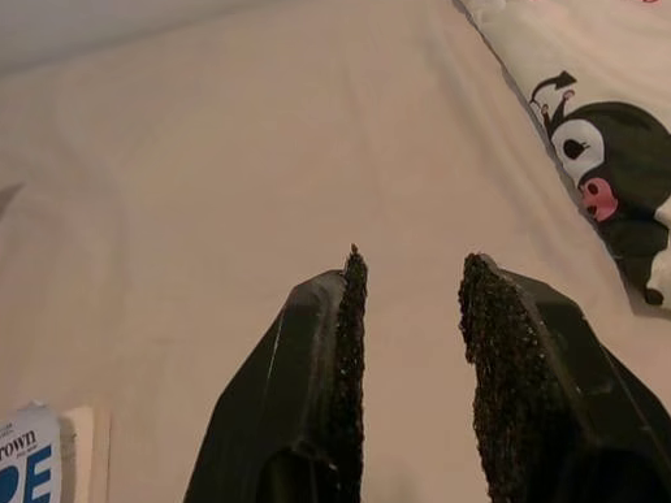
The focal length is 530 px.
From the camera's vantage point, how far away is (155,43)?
842mm

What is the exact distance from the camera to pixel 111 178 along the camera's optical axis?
24.21 inches

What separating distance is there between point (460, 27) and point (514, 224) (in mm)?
329

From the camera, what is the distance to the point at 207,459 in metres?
0.063

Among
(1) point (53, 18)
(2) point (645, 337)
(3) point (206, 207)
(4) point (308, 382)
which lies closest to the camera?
(4) point (308, 382)

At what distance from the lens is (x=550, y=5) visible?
541 millimetres

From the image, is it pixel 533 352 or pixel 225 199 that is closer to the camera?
pixel 533 352

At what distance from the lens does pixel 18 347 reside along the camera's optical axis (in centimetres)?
48.6

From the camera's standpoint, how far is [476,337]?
9.9cm

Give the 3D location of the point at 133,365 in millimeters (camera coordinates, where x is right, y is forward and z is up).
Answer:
(-165, 444, -94)

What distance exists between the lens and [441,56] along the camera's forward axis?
0.618m

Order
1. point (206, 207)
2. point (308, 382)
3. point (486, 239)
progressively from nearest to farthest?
point (308, 382) → point (486, 239) → point (206, 207)

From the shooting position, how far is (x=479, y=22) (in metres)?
0.618

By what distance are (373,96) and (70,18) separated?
56.7 cm

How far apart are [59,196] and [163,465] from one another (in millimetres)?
370

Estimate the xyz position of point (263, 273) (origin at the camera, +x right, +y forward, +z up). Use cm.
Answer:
(-6.3, 47.4, -2.0)

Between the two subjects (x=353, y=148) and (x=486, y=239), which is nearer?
(x=486, y=239)

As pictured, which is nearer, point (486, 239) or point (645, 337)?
point (645, 337)

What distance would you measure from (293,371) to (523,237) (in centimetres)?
39.9

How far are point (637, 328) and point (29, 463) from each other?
0.433 meters

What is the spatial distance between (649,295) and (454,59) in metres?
0.370

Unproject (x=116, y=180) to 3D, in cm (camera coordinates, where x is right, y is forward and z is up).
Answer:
(-24.9, 61.1, 8.2)

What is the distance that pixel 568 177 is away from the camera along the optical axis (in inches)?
18.00
